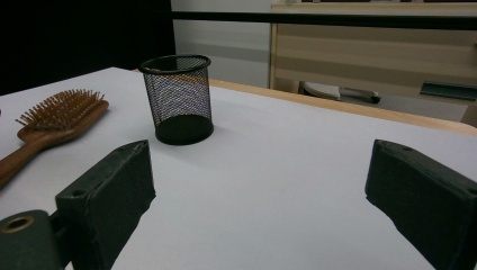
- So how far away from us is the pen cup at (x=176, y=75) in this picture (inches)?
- Approximately 11.0 in.
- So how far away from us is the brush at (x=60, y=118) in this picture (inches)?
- Approximately 13.4 in.
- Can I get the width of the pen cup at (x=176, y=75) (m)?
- Somewhere near 0.075 m.
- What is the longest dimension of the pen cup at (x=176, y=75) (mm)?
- About 125 mm, I think.
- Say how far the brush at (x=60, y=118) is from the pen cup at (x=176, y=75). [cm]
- About 19.4 cm, straight-line.
